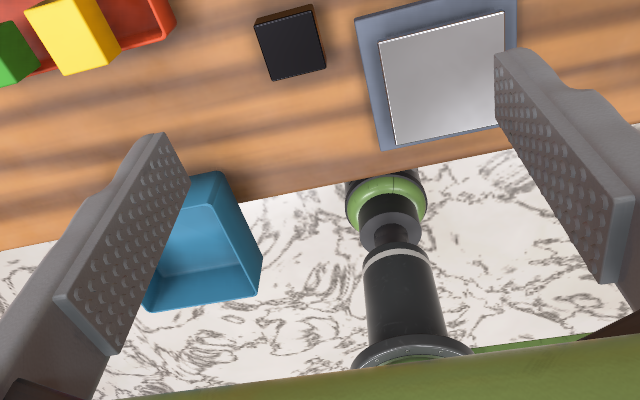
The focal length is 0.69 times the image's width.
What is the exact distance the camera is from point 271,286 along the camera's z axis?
186.9 cm

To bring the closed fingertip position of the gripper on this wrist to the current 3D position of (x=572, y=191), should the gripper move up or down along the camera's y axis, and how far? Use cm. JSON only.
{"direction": "down", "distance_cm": 2.3}

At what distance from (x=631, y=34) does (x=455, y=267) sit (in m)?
1.489

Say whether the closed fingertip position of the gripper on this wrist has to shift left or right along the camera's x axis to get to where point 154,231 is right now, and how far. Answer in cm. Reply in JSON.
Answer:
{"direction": "left", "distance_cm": 5.0}

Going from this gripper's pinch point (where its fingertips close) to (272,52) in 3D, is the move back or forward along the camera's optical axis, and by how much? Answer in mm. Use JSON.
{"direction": "forward", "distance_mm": 228}

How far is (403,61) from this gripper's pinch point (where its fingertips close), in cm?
24.9

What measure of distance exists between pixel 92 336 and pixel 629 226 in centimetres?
11.0

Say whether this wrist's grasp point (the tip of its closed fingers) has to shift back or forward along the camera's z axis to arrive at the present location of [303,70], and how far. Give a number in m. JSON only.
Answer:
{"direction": "forward", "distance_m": 0.238}

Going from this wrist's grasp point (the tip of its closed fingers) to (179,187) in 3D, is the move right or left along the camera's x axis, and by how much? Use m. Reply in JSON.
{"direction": "left", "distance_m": 0.049}

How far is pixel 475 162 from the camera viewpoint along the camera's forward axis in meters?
1.479

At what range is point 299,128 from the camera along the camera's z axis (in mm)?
441

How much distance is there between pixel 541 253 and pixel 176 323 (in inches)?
62.51

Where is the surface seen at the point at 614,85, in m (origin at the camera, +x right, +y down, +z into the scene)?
(0.271, -0.105, 0.409)

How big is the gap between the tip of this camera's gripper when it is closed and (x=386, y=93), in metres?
0.256

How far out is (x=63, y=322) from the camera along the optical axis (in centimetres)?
9.4

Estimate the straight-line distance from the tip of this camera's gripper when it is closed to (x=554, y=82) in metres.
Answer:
0.066

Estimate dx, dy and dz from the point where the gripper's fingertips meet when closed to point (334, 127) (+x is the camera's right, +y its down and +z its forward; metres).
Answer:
(0.012, -0.047, 0.296)

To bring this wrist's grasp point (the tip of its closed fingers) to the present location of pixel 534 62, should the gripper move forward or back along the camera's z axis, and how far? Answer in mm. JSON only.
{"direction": "back", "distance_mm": 27}

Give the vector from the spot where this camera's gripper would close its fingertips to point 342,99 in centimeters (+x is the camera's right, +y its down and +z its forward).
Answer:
(1.9, -7.1, 27.7)

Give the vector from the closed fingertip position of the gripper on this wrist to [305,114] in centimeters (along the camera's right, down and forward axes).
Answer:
(-1.6, -5.9, 28.7)
